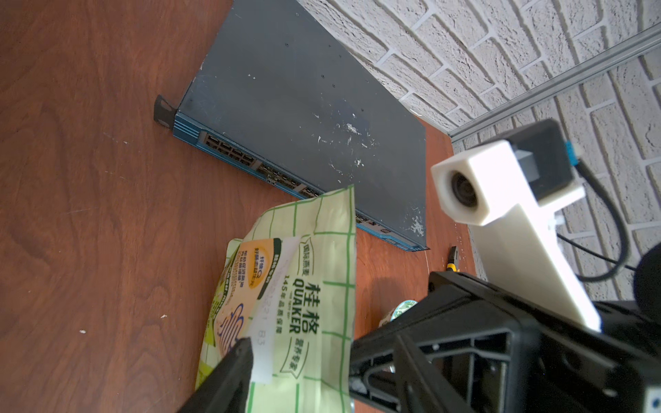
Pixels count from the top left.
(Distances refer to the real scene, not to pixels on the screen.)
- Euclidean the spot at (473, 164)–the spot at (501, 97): 71.8 cm
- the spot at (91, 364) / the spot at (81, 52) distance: 27.8 cm
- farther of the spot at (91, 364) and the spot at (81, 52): the spot at (81, 52)
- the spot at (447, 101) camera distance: 63.9 cm
